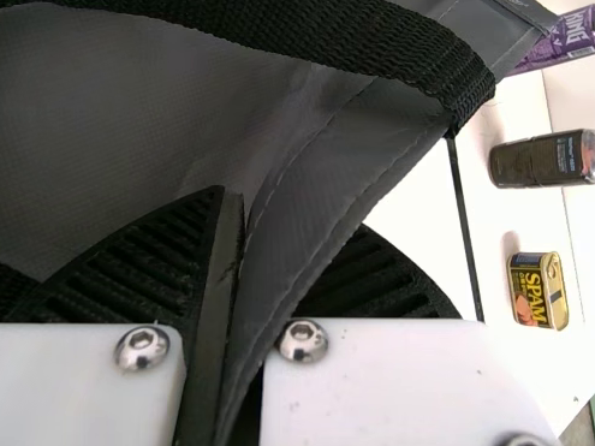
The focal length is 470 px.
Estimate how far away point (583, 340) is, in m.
0.734
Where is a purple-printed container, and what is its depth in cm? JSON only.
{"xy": [572, 40], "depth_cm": 53.8}
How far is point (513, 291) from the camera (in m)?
0.610
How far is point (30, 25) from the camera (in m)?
0.163
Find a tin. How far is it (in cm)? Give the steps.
Location: (535, 273)
Edges: (532, 253), (542, 327)
Span in pixels = √((542 - 532)² + (327 - 253)²) = 75 px
True span ≈ 9.3 cm
Distance = focal length · true span / span in pixels = 470 · 9.3 / 75 = 58.3 cm
